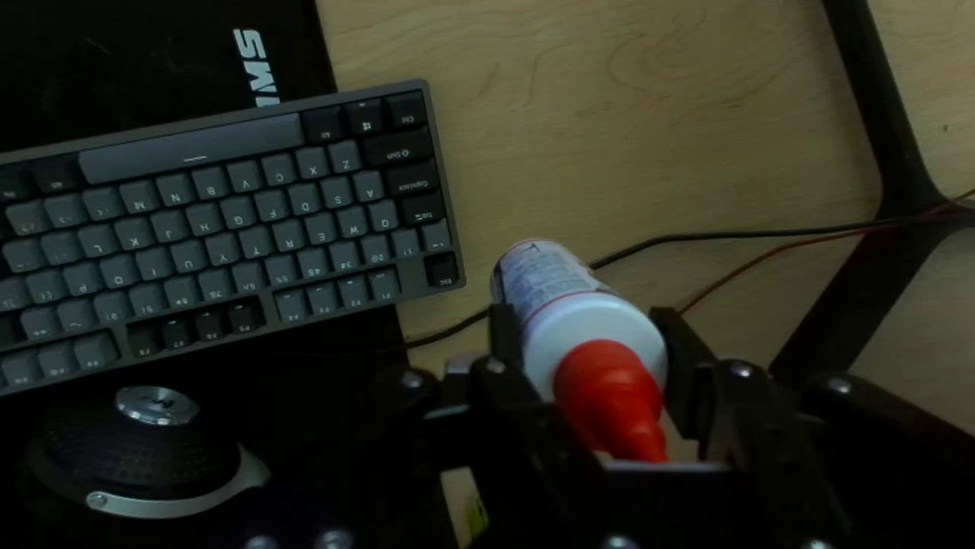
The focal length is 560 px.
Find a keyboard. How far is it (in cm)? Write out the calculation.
Position in the image: (218, 229)
Opposite edges: (191, 120), (233, 341)
Span in pixels = sqrt((233 - 191)^2 + (341 - 120)^2) = 225 px
Real span ≈ 13.3 cm
Distance from the camera = focal length * real span / span in pixels = 560 * 13.3 / 225 = 33.1 cm
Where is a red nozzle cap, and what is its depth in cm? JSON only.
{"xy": [607, 391], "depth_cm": 13.7}
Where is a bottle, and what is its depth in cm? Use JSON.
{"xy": [594, 349], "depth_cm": 14.9}
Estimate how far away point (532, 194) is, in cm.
39.3
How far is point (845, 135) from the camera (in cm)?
42.8
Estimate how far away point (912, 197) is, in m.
0.44
